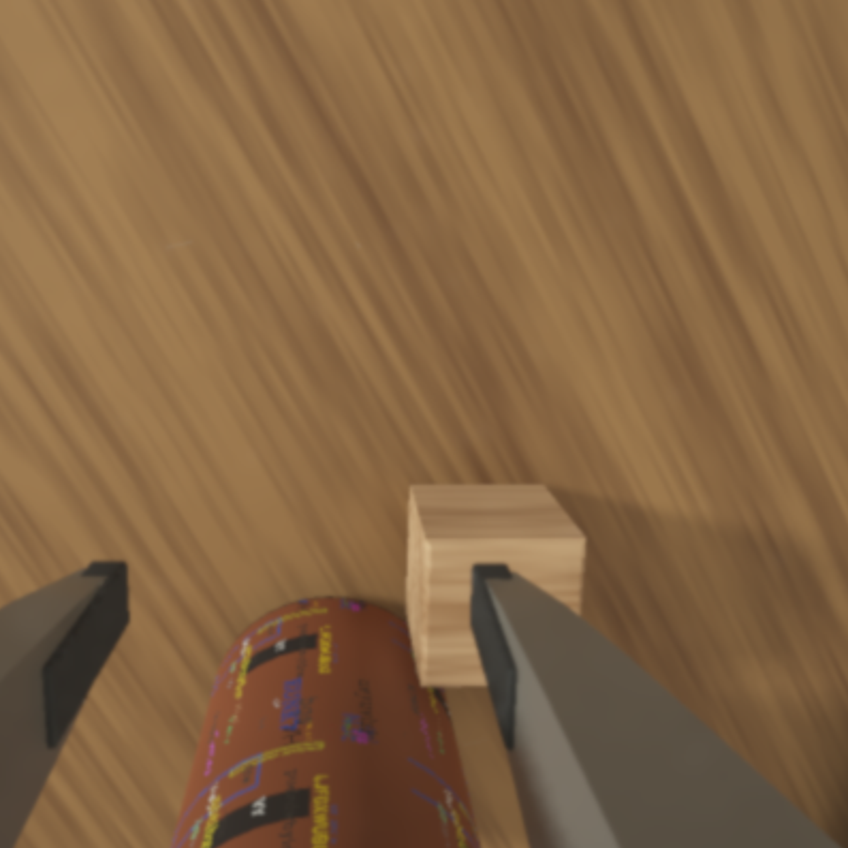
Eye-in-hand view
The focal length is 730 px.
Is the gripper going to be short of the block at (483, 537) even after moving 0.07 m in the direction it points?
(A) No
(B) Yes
A

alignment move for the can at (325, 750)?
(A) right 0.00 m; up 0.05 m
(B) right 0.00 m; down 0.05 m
B

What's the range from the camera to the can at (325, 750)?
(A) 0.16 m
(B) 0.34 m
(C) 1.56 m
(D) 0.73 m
A

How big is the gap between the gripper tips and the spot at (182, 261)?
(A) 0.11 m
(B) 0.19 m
A

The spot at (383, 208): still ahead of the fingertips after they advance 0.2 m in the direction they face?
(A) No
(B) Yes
A

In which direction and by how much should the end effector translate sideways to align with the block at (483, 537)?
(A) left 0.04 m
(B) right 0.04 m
B

